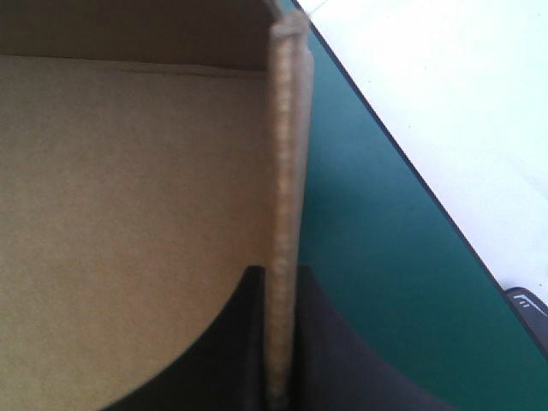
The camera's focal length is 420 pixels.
How far is pixel <499, 266> away from pixel <323, 241> in cm? Digits only.
15.7
Is pixel <497, 271> nearer than 20 cm to the camera or not?
no
Is pixel <499, 266> further back in the scene than pixel <328, 360>?
yes
Quick one: pixel <328, 388> or pixel <321, 186>, which is farther out from the camera?
pixel <321, 186>
What depth would a depth sensor at the camera report for pixel <323, 241> in cm? Digits only.
22.7
Does pixel <467, 118> sit beyond the 60 cm mark from the camera?
no
